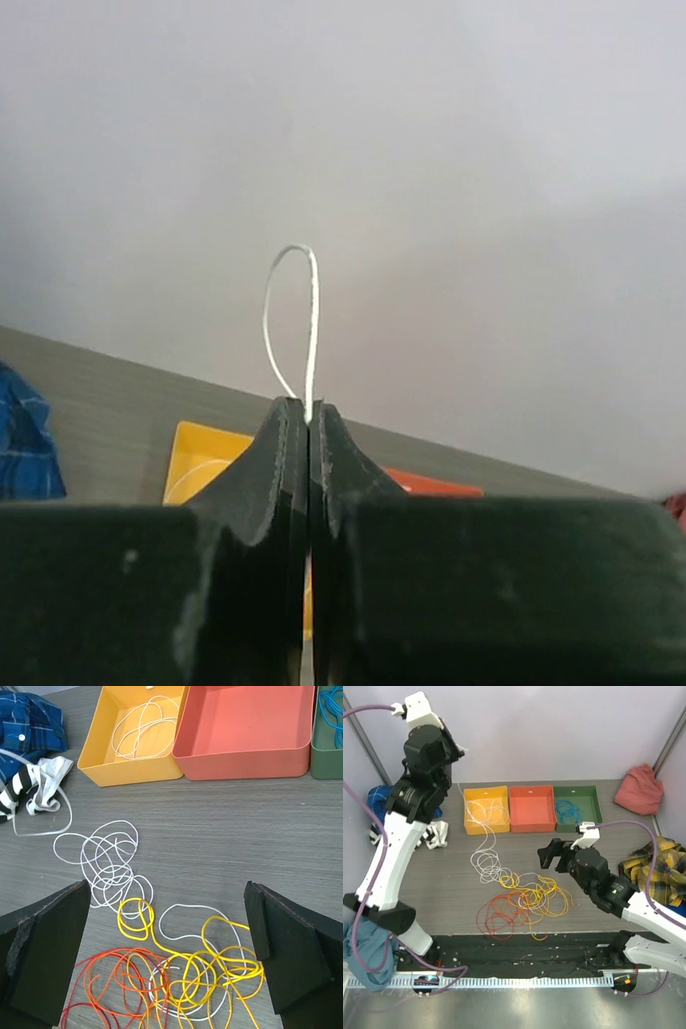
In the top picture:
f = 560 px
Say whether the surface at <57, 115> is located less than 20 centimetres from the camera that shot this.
nope
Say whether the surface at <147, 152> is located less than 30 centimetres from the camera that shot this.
nope
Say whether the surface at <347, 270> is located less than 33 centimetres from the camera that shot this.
nope
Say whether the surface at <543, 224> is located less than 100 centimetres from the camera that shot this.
yep
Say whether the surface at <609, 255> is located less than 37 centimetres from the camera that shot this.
nope
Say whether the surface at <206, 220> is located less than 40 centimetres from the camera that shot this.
nope
